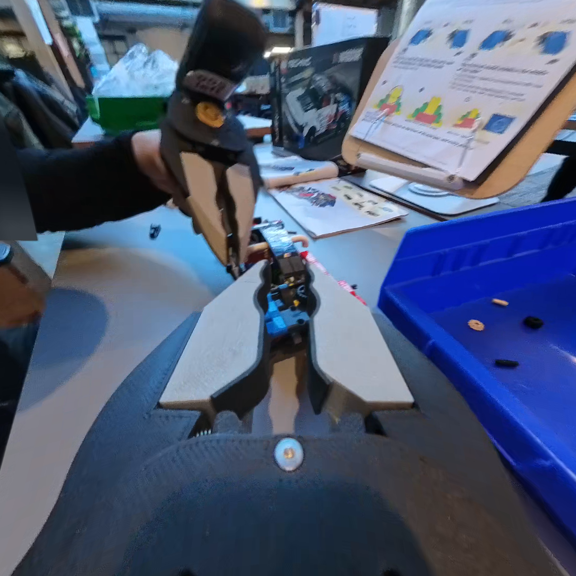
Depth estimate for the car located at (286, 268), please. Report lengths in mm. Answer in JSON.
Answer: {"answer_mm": 225}
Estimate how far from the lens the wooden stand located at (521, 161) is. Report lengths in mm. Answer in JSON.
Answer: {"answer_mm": 332}
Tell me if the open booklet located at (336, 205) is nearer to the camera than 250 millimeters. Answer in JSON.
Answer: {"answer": false}
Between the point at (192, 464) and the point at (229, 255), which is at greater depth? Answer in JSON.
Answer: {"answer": "point at (229, 255)"}
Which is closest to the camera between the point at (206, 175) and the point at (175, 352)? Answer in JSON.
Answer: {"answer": "point at (175, 352)"}
